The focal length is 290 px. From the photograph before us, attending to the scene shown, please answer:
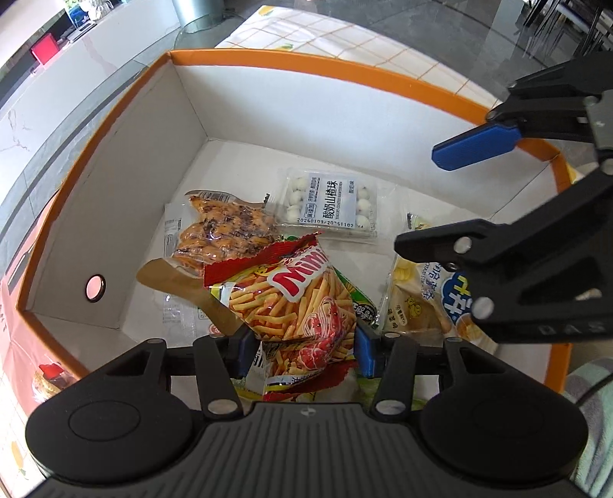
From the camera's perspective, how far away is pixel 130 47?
912 millimetres

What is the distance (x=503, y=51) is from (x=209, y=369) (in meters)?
1.744

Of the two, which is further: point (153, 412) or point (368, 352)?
point (368, 352)

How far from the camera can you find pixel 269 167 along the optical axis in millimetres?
235

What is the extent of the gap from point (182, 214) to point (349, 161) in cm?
14.7

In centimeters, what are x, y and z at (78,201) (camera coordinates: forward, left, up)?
(13.6, 14.5, 3.4)

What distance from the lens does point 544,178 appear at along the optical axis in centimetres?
14.2

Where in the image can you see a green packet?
[358,307]

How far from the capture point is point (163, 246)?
0.217m

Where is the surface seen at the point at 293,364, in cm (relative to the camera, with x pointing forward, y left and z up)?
(11.7, 0.6, -4.7)

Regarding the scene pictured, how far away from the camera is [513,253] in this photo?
72 mm

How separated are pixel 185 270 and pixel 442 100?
199mm

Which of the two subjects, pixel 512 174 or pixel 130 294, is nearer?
pixel 512 174

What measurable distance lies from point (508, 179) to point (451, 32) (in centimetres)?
142.8

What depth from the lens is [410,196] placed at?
223 millimetres

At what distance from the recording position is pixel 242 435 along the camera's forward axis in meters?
0.048

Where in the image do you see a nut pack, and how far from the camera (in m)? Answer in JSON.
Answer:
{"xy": [226, 230], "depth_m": 0.183}

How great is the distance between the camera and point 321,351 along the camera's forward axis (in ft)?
0.378
